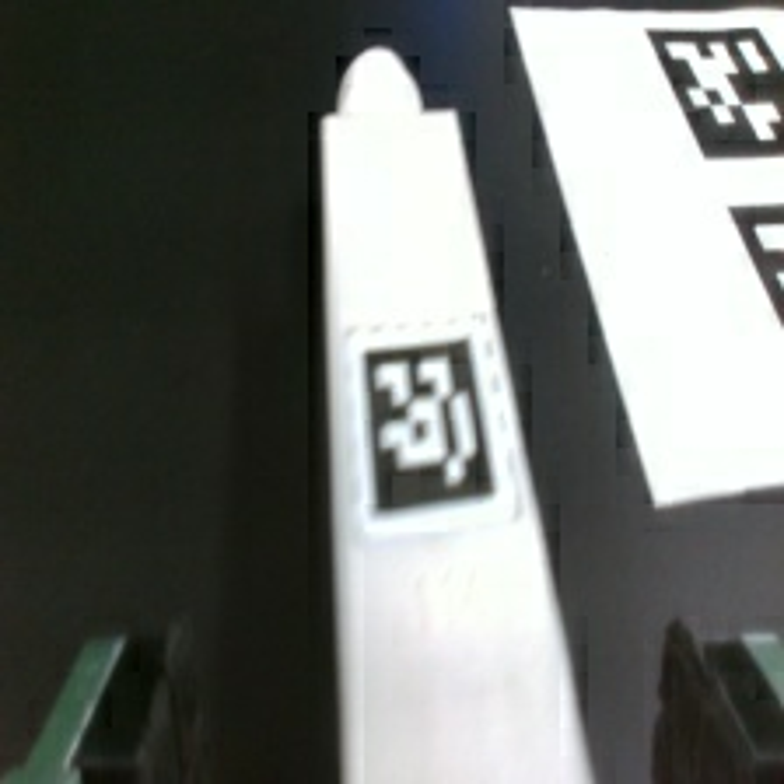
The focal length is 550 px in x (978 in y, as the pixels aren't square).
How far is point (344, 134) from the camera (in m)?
0.125
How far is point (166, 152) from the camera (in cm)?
17.0
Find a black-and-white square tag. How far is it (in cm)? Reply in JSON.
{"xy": [425, 421], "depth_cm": 9.3}
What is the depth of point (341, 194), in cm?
11.7
